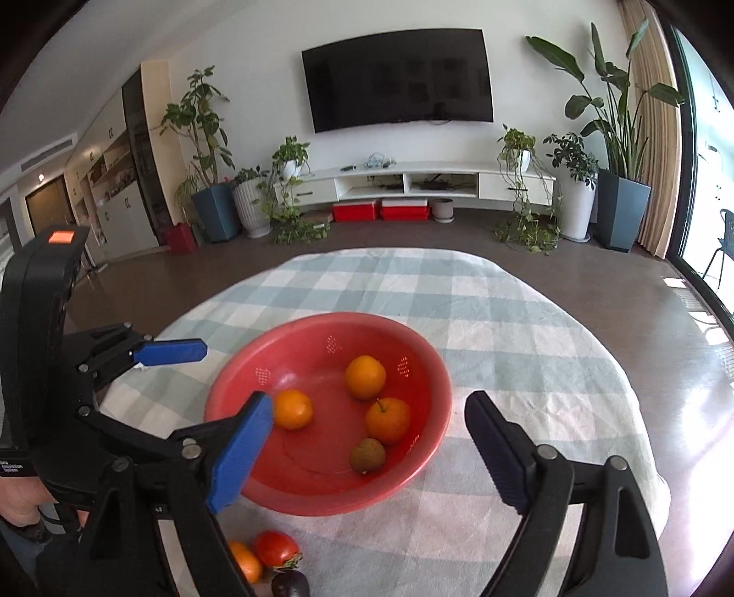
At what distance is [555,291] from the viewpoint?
117.3cm

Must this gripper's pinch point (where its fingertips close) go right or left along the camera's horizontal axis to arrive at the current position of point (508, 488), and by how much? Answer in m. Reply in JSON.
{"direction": "right", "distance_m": 0.041}

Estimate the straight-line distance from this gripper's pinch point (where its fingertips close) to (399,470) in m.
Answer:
0.06

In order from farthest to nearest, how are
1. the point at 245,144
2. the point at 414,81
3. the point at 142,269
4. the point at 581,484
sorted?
the point at 142,269, the point at 245,144, the point at 414,81, the point at 581,484

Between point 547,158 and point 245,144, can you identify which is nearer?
point 547,158

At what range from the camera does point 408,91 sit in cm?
146.9

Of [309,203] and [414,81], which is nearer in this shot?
[414,81]

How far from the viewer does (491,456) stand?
0.08 metres

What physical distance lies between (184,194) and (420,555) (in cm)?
321.4

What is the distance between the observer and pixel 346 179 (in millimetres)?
2010

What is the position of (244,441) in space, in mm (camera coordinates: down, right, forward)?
(41, -42, 82)

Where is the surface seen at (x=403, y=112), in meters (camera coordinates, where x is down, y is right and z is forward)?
(-1.460, 0.253, 1.593)

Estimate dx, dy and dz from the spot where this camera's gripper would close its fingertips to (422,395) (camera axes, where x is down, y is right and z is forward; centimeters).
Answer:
(2.5, 4.3, 9.1)

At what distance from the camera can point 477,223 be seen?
190.8cm

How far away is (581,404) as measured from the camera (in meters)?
0.21

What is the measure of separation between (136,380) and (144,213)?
3439 mm

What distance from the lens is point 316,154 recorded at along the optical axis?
1988 millimetres

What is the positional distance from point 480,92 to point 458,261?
70.03 inches

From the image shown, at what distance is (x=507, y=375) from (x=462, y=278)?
0.20 meters

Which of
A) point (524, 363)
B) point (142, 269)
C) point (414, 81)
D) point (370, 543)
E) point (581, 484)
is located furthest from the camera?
point (142, 269)

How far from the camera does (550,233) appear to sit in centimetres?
153.2

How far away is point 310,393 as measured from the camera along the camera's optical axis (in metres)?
0.27

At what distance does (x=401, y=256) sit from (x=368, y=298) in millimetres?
147

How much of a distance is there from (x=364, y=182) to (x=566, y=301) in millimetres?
1691

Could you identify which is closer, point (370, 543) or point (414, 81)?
point (370, 543)

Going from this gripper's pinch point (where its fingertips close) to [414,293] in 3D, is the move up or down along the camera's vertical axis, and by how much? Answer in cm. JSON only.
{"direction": "up", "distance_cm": 7.3}

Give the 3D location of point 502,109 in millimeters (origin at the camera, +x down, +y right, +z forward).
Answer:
(-1497, 960, 1425)
